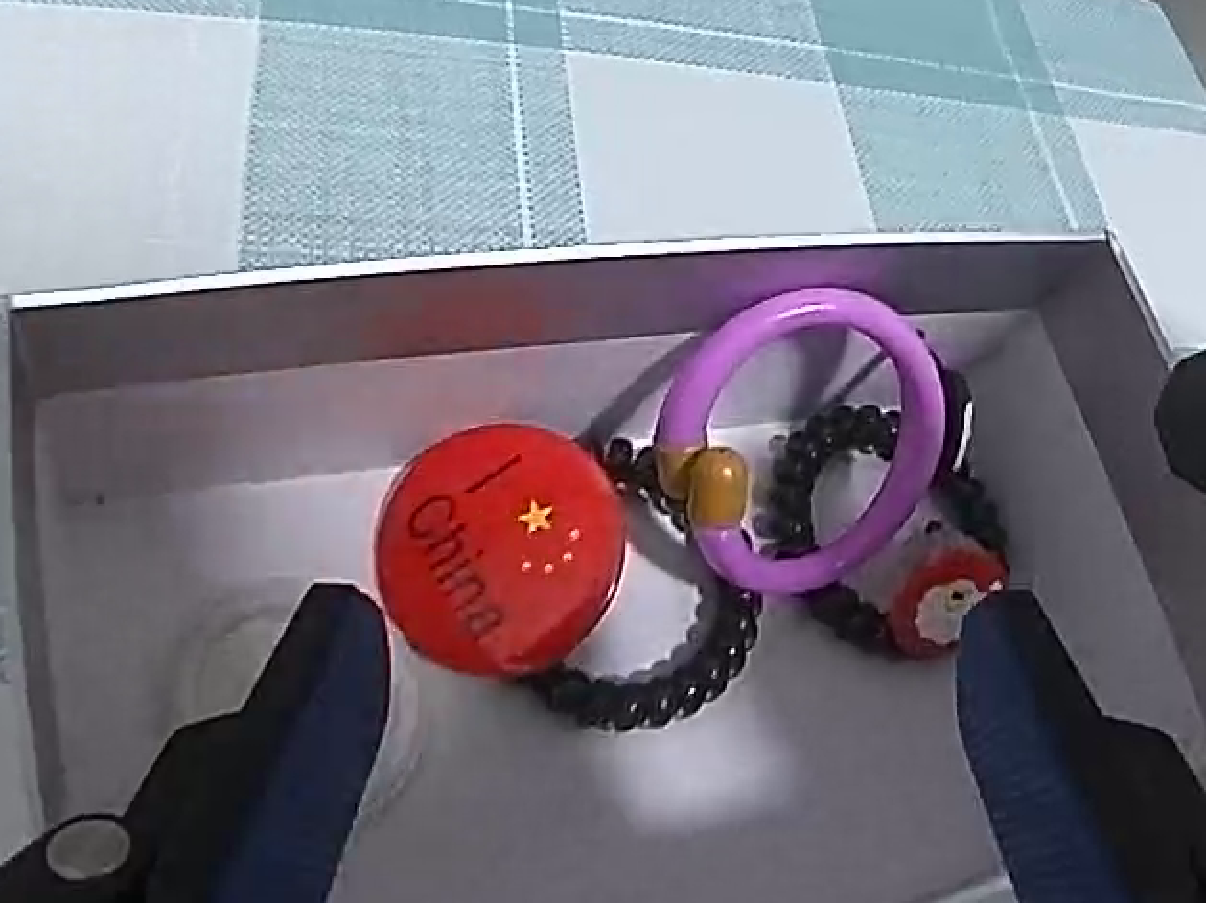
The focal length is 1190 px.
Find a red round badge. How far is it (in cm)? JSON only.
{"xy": [501, 530], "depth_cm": 18.7}
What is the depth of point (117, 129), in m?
0.22
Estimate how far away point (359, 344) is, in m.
0.17
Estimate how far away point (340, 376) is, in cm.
16.9
